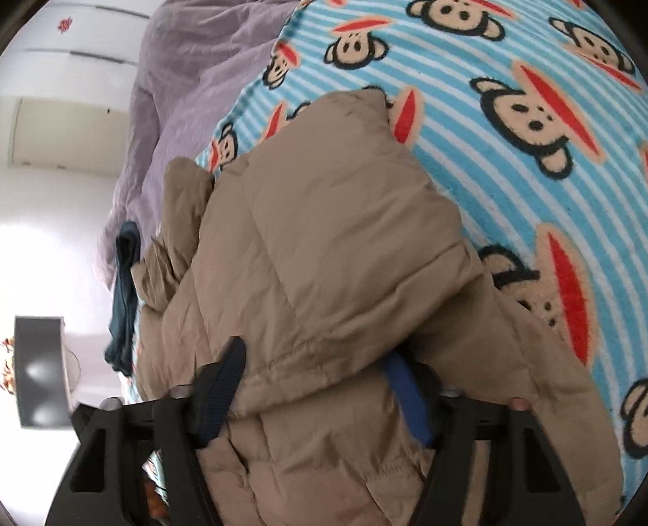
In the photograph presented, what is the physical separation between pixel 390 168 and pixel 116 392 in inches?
71.41

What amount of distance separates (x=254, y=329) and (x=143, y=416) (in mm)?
84

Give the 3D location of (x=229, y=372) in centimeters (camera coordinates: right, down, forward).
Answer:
(-3.8, 4.4, 9.1)

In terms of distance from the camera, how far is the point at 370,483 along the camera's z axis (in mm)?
101

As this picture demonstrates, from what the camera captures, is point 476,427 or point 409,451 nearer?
point 476,427

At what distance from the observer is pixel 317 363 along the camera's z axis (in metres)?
0.11

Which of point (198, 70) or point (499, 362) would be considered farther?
point (198, 70)

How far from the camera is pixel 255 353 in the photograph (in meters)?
0.14

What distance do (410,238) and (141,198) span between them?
2.443 feet

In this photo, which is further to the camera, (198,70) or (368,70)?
(198,70)

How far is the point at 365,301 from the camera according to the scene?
0.10m

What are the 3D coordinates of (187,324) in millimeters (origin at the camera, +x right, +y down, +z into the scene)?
(-128, 57, 208)

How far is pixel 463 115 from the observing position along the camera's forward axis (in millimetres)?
118

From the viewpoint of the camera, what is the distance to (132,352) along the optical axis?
51.8cm

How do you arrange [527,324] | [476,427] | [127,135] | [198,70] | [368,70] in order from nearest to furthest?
[476,427], [527,324], [368,70], [198,70], [127,135]

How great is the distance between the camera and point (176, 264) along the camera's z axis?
25.5cm

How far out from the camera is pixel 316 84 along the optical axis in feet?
0.67

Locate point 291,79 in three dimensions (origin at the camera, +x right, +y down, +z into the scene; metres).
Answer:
(-0.034, -0.209, 0.230)

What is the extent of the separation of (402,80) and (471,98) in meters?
0.06

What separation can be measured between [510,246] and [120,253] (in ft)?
2.42

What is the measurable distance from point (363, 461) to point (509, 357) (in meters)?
0.09

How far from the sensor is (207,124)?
0.35 metres

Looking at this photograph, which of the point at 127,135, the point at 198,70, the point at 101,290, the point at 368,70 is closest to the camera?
the point at 368,70
